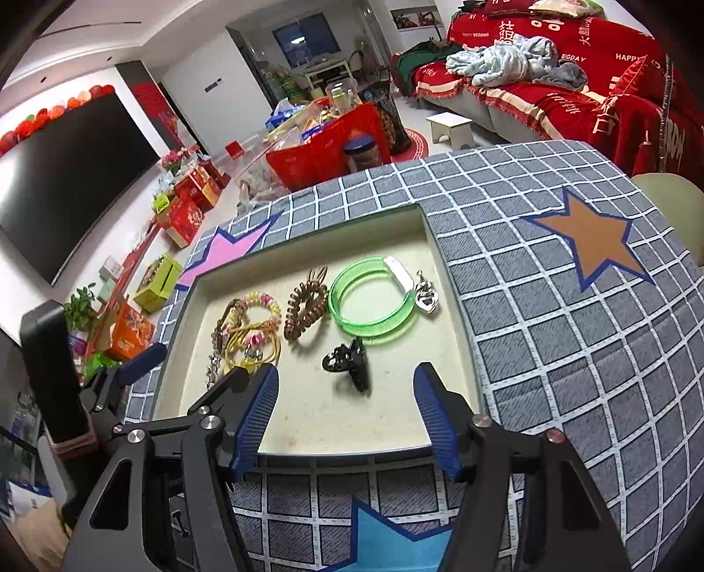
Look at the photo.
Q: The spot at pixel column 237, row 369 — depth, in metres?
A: Depth: 0.165 m.
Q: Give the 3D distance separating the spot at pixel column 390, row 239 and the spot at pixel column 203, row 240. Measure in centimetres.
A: The distance is about 37.7 cm.
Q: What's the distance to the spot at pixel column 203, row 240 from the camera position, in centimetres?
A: Depth: 46.3 cm.
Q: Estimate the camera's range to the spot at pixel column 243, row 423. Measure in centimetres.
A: That's 7.6 cm.
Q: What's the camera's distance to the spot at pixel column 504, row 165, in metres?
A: That's 0.290 m.
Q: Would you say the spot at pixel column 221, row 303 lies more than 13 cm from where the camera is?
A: yes
